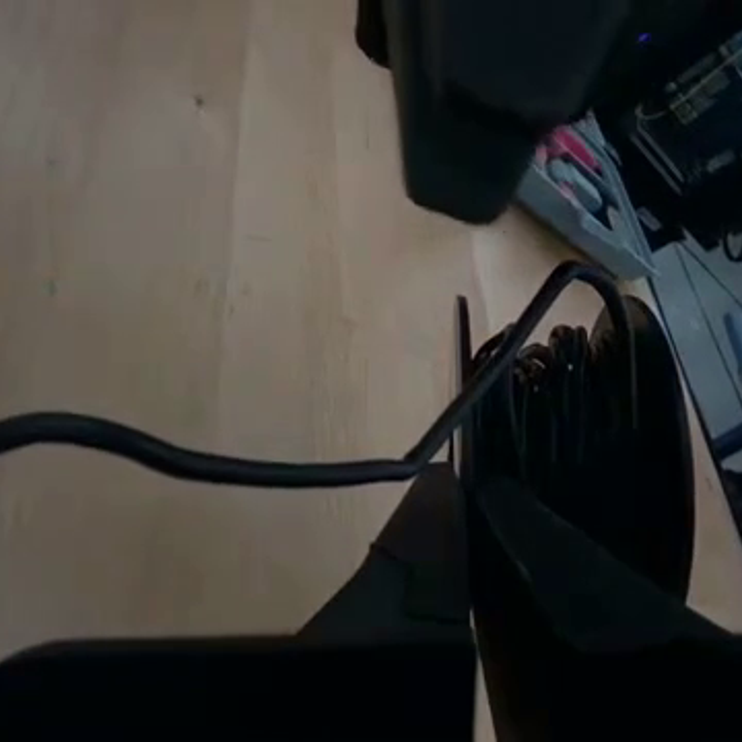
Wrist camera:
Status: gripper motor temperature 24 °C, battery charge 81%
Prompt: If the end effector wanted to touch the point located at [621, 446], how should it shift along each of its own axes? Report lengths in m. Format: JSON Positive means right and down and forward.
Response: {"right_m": 0.030, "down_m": 0.000, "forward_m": 0.017}

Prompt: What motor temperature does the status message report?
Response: 24 °C

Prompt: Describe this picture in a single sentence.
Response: A dark gripper is at a spool of black cable on a light wooden surface, with a loose length of the cable running off to the left and a light-coloured tray of items in the background.

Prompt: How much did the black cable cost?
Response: The photo can't tell me what the cable cost.

